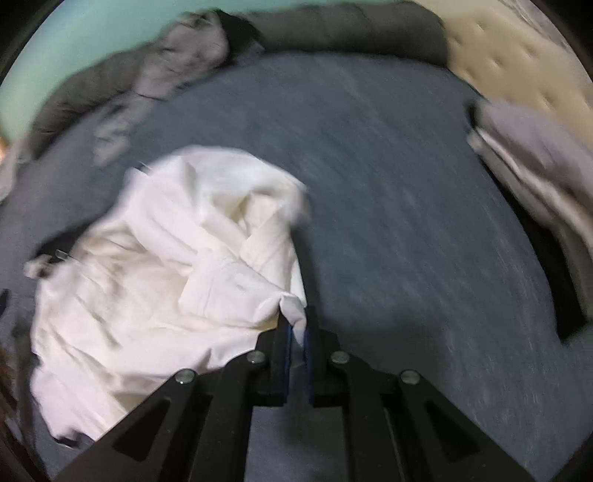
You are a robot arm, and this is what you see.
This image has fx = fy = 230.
Please identify which of the point at (239, 386) and the point at (326, 257) is nearest the camera. The point at (239, 386) is closer.
What's the camera depth reading for the point at (339, 142)? The camera is 0.277 metres from the point at (339, 142).
does the point at (414, 96) exceed 0.7 metres in distance from the camera
Yes or no? No
What's the range from the camera to the point at (169, 183)? Around 0.189 metres.
Is it the case that the point at (326, 353) is closer to the camera than the point at (375, 338)? Yes or no? Yes
how far is the point at (169, 183) from the point at (326, 257) in real life They're about 0.165 metres apart.
